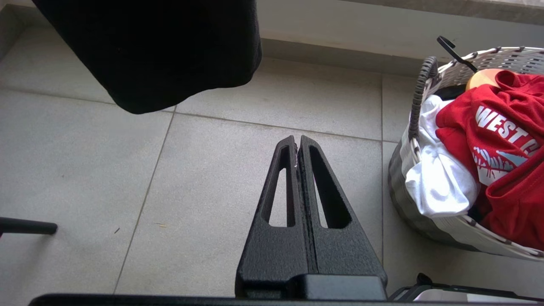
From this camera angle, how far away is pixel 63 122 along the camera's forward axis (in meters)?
0.76

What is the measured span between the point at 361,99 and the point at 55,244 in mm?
876

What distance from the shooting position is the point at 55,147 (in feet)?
2.40

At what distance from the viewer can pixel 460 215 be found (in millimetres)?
371

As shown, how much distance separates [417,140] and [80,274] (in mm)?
747

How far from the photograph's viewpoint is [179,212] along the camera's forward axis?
67.8 cm

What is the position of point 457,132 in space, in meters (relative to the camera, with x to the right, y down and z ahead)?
(0.262, -0.033, 0.386)

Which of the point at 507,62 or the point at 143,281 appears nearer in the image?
the point at 507,62

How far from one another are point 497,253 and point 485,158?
0.18 m

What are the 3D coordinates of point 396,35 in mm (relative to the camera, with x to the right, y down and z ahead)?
(324, -313, 713)

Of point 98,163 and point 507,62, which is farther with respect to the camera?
point 98,163

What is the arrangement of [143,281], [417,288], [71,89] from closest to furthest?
[417,288], [143,281], [71,89]

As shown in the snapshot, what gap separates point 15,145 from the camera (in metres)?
0.73

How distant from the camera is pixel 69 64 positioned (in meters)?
0.83

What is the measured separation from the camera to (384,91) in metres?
0.83

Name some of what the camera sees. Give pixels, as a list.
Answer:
- black garment (161,47)

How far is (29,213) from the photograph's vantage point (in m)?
0.67

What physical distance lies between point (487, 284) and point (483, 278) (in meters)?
0.01
